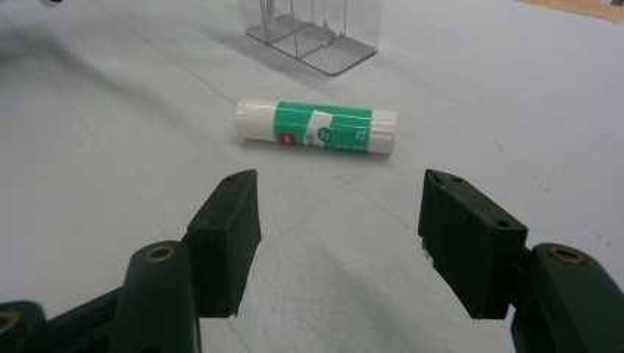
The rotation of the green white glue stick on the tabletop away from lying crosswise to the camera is 12 degrees.
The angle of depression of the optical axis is 49 degrees.
